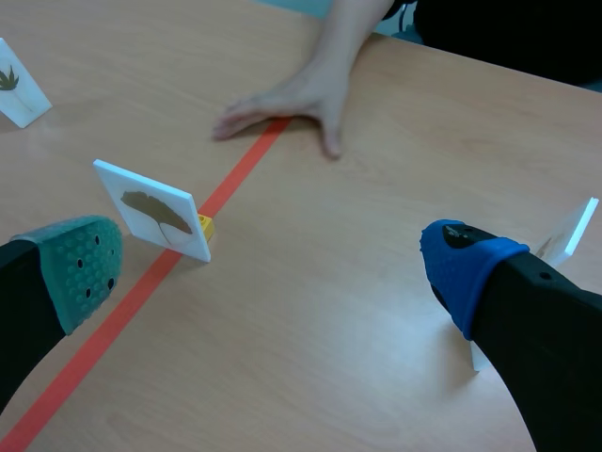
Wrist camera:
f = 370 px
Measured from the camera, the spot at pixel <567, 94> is 54 cm away.
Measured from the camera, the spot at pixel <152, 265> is 37 cm away.
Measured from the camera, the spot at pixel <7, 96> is 43 cm away.
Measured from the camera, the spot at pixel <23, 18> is 60 cm away.
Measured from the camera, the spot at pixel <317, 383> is 32 cm away.
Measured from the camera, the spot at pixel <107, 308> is 34 cm away.
